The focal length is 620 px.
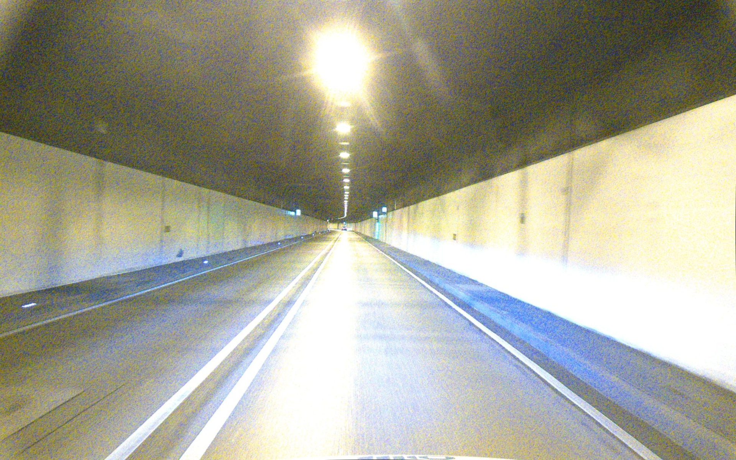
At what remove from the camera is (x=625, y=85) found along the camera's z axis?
8289 millimetres

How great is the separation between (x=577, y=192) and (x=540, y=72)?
3302 mm

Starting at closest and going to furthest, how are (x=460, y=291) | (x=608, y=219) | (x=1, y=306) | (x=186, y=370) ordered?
(x=186, y=370)
(x=608, y=219)
(x=1, y=306)
(x=460, y=291)

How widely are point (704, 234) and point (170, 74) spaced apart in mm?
12360

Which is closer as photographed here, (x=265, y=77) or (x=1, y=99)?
(x=1, y=99)

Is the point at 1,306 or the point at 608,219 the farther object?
the point at 1,306

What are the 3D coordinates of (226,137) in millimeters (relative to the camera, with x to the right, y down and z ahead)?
(-6008, -3462, 25176)

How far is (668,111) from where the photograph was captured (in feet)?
23.1

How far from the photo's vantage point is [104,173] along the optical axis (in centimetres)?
1492

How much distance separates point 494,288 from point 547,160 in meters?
4.07

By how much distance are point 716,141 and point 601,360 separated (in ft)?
7.98

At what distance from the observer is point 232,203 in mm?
31473

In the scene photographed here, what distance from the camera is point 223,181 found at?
28.9 meters

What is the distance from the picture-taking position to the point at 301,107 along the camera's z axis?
735 inches

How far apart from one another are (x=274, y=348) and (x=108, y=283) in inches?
318

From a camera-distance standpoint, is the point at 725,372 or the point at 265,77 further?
the point at 265,77

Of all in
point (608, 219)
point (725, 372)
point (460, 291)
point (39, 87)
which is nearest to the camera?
point (725, 372)

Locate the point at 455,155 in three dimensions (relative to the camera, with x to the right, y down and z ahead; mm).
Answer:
(2840, -2350, 21468)

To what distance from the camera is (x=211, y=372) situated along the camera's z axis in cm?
649

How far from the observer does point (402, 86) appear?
51.2ft

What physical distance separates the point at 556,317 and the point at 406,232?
28.1m

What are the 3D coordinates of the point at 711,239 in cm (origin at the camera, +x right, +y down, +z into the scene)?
(337, 13, 617)

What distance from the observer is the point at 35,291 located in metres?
11.7
